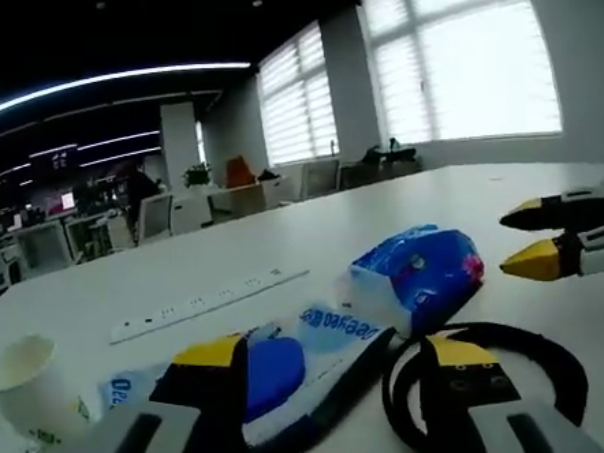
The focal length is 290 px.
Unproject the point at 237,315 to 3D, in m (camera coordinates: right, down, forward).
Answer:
(-0.077, 0.103, 0.319)

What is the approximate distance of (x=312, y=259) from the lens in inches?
18.23

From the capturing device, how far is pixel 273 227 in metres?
0.769

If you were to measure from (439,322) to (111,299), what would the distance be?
0.490m

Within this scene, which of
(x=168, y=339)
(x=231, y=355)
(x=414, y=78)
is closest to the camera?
(x=231, y=355)

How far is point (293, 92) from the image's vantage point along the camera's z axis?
3.685 meters

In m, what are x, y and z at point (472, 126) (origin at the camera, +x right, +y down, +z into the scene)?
(1.340, -0.796, 1.914)

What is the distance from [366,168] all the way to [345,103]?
3.191ft

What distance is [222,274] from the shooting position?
46.4cm

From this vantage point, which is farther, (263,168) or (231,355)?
(263,168)

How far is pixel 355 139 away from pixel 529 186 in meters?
2.382

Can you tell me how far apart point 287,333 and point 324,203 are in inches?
31.13

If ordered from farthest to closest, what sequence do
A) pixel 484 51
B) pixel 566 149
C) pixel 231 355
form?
1. pixel 484 51
2. pixel 566 149
3. pixel 231 355

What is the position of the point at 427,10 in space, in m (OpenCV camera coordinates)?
(1.048, -1.928, 1.855)

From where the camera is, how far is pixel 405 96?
92.32 inches

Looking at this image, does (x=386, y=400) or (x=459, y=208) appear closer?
(x=386, y=400)

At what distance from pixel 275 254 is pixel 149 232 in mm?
1795

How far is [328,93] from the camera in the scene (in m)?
3.145

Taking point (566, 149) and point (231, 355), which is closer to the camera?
point (231, 355)

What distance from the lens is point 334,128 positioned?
3.209 metres

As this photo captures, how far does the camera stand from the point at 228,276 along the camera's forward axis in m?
0.451

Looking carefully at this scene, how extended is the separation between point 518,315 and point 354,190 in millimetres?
1062

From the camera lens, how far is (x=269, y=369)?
185mm
